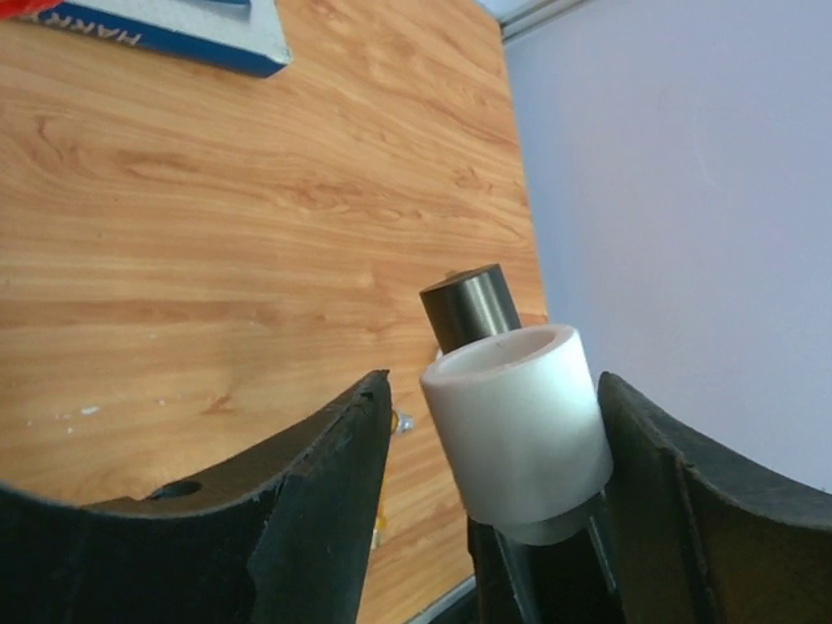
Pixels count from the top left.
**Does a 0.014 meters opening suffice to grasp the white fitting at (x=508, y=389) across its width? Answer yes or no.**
no

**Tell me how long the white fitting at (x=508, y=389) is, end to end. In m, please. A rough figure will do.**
0.05 meters

